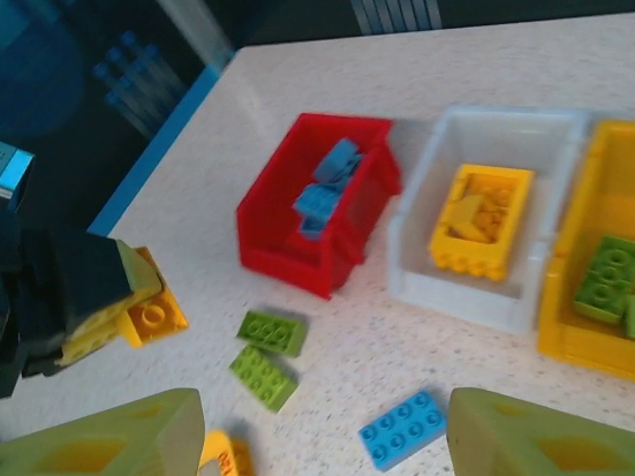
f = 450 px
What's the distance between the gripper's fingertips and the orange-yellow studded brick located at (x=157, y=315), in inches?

8.0 in

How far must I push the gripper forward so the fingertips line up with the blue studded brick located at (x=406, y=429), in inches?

6.9 in

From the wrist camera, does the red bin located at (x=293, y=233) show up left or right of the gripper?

left

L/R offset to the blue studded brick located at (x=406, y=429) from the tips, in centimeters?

6.5 cm to the right

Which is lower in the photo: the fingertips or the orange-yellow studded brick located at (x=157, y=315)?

the fingertips

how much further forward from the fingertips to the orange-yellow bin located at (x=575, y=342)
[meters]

0.176 m

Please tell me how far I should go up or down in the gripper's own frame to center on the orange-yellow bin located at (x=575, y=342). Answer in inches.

4.9 in down

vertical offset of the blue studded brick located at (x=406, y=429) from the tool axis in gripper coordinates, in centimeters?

20.5 cm down

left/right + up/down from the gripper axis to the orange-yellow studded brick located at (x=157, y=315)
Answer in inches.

3.9 in to the left and 3.4 in down

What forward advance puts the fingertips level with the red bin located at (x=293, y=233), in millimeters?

402 mm

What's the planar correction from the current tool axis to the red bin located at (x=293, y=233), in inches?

1.2 in to the left and 5.8 in down

